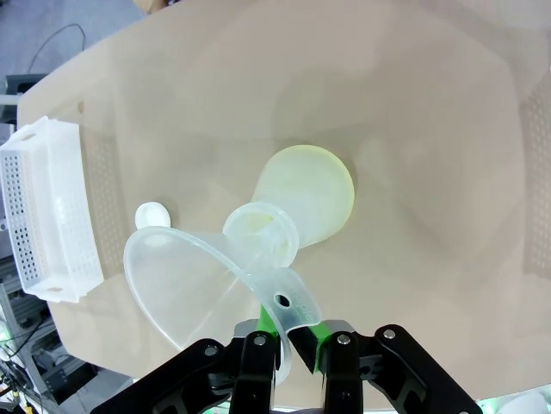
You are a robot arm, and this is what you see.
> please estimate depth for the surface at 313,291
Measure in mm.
Approx. 361 mm.
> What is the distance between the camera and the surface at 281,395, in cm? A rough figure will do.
Approx. 41 cm.
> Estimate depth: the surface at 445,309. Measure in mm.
Approx. 319 mm.
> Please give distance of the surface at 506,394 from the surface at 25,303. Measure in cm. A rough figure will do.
Approx. 228 cm.
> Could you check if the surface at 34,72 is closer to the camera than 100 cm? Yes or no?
No.
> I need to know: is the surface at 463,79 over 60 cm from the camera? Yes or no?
No.
